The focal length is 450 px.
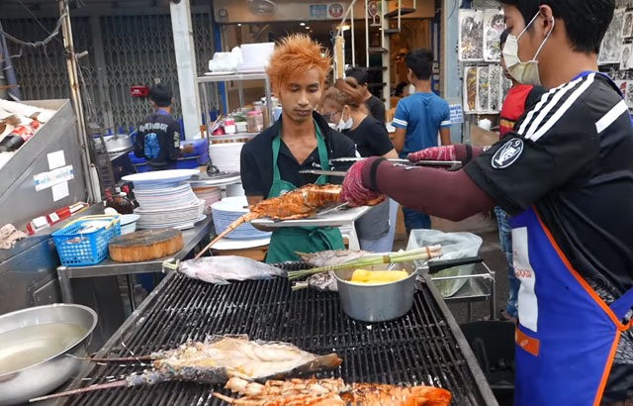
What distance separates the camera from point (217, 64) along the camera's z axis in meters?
4.80

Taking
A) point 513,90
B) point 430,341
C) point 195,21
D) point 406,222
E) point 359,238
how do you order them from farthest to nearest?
point 195,21 > point 406,222 > point 359,238 > point 513,90 > point 430,341

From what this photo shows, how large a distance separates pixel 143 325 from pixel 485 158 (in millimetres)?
1634

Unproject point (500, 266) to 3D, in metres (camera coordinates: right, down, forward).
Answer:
(2.50, 0.87, 6.11)

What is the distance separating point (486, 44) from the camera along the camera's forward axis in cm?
636

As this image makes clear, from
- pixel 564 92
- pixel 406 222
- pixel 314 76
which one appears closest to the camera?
pixel 564 92

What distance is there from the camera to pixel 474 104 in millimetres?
6805

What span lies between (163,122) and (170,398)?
5811mm

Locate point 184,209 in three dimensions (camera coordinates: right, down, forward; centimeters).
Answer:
(-109, 5, 373)

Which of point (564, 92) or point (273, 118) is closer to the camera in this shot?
point (564, 92)

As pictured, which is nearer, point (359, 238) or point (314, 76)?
point (314, 76)

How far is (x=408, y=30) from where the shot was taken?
1423cm

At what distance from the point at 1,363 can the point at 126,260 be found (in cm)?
130

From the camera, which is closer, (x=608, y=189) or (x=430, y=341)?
(x=608, y=189)

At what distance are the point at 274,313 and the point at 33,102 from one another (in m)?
3.00

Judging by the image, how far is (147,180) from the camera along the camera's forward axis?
137 inches

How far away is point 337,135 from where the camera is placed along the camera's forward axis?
3092 millimetres

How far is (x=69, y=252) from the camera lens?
317 centimetres

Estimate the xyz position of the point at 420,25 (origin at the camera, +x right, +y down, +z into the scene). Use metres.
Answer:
(3.05, -5.18, 13.16)

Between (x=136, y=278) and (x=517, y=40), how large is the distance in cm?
457

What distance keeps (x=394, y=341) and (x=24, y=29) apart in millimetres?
11770

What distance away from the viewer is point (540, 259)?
165 centimetres

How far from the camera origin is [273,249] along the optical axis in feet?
9.73
